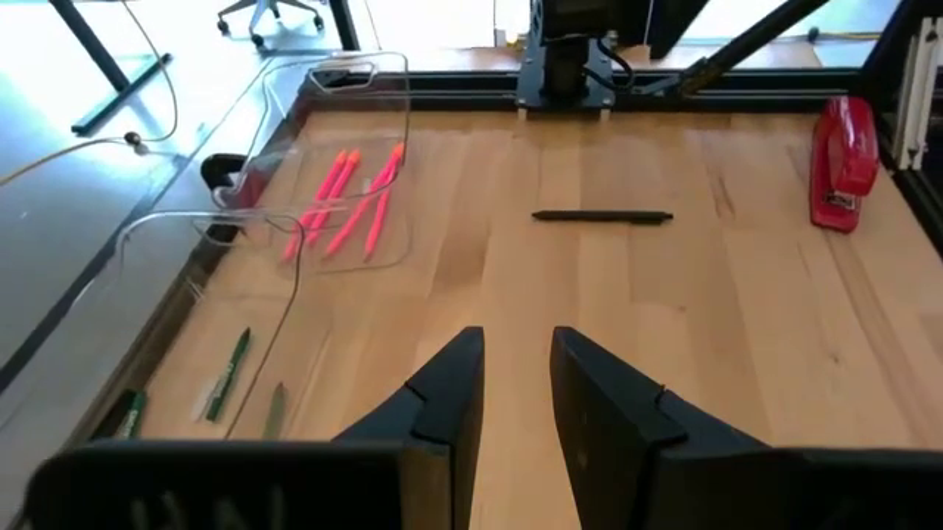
Tell me whether the black pen at [597, 215] is left or right of the end effector.
Answer:
right
tcp to the black pen at [597, 215] along the approach axis, how far
(Unit: mm) Number only.
Answer:
397
